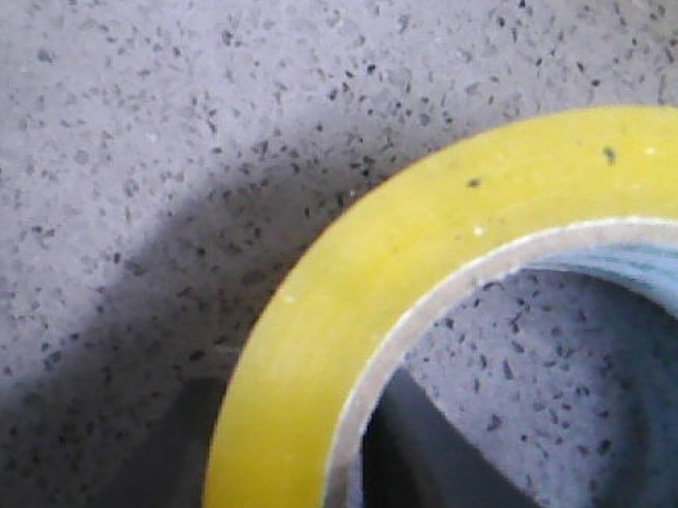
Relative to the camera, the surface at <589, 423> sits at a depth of 15.2 centimetres.
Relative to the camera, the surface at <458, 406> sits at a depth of 15.2 centimetres.
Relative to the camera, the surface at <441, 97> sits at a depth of 15.8 centimetres.
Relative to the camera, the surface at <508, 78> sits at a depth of 15.8 centimetres.
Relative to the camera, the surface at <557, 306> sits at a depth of 15.3 centimetres.
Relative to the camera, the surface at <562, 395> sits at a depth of 15.2 centimetres.
